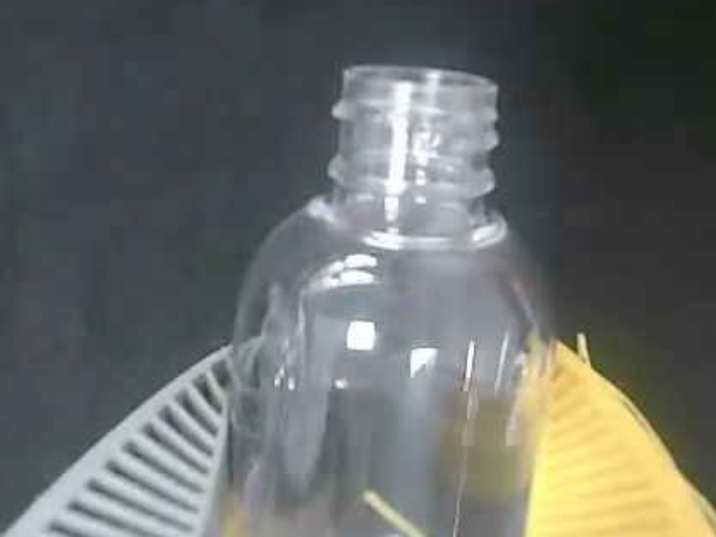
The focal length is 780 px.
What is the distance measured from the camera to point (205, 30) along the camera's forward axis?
0.676 feet

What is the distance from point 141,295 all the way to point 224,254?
0.094 feet

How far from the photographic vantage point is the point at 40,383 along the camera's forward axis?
245 mm

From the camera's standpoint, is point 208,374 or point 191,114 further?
point 191,114

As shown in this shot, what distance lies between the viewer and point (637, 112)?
8.00 inches

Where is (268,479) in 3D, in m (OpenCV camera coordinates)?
(-0.014, 0.034, 0.127)

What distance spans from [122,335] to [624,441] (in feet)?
0.518

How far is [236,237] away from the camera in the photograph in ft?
0.735

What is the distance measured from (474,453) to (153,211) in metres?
0.135

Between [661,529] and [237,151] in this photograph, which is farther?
[237,151]

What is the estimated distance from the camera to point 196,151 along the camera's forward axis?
0.217 meters

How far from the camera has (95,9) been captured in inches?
8.14

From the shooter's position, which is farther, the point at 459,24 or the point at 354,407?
the point at 459,24

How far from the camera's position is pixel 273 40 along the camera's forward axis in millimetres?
205

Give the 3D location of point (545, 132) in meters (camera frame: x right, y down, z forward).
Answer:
(0.050, -0.036, 0.207)

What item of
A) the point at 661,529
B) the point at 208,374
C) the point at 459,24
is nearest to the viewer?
the point at 661,529

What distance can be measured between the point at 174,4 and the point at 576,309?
138 millimetres

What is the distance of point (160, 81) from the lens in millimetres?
211

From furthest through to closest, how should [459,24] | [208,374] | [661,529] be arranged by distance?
[459,24], [208,374], [661,529]

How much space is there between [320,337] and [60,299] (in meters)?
0.140

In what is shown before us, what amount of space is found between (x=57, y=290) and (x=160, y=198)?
4.4 cm

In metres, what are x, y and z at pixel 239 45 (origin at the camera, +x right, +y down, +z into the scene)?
(-0.031, -0.059, 0.206)

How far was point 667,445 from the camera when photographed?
23.4 cm
